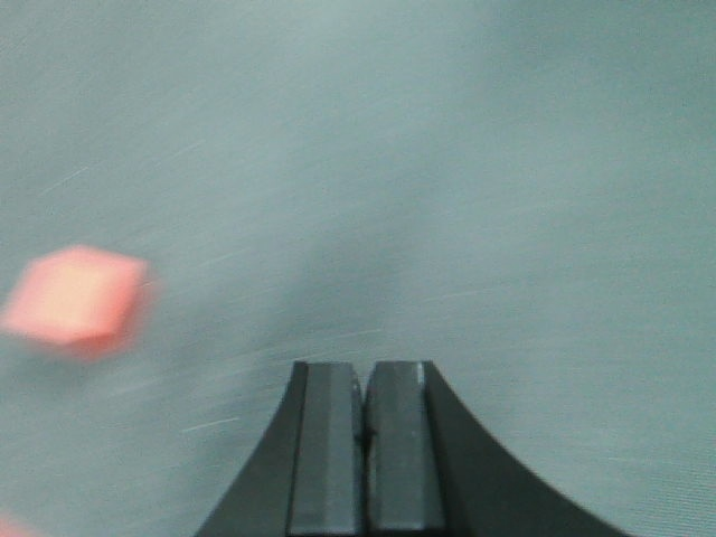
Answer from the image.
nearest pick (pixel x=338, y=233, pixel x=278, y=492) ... Pixel x=278, y=492.
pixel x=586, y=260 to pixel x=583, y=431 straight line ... 10.3 centimeters.
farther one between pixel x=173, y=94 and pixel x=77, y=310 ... Pixel x=173, y=94.
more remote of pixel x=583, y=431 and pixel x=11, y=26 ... Pixel x=11, y=26.
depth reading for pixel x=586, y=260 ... 33.4 centimeters.
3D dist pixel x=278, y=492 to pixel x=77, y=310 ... 21.8 centimeters.
